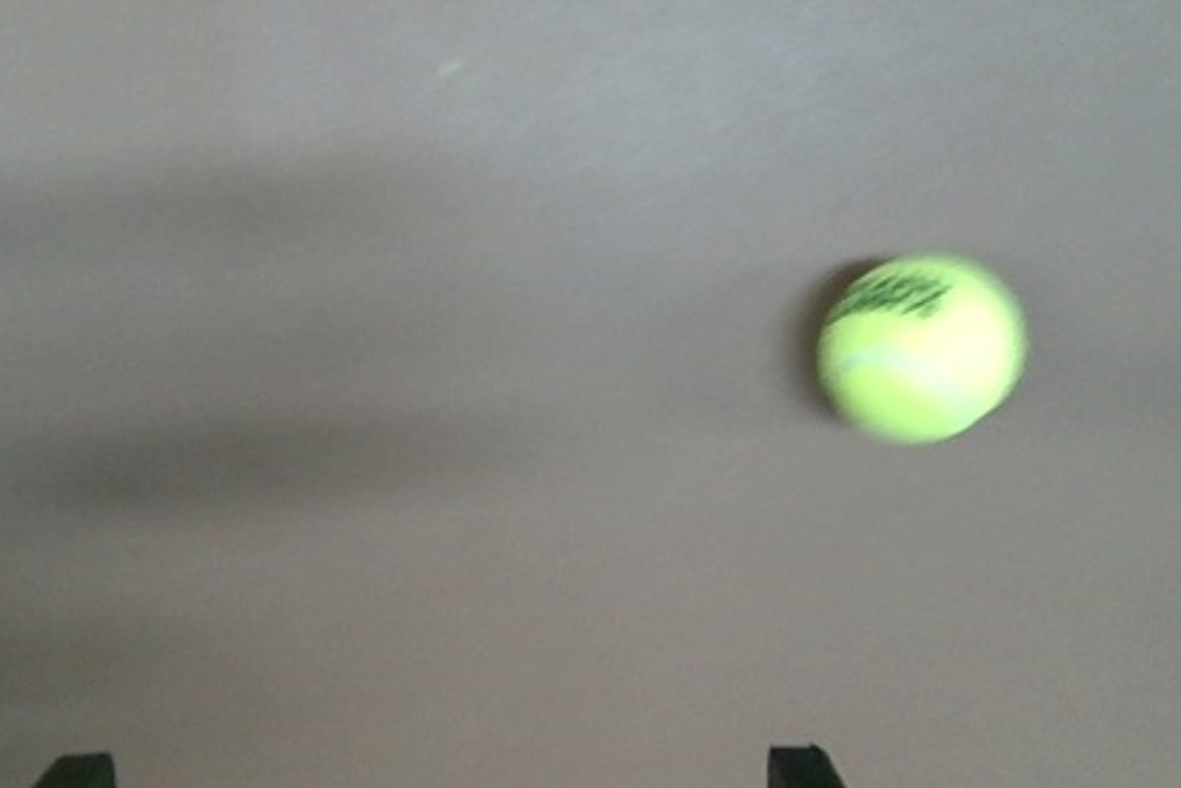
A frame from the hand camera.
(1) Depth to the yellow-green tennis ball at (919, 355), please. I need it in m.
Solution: Estimated at 0.386 m.
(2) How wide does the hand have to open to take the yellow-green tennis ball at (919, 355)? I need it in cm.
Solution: My estimate is 7.4 cm.
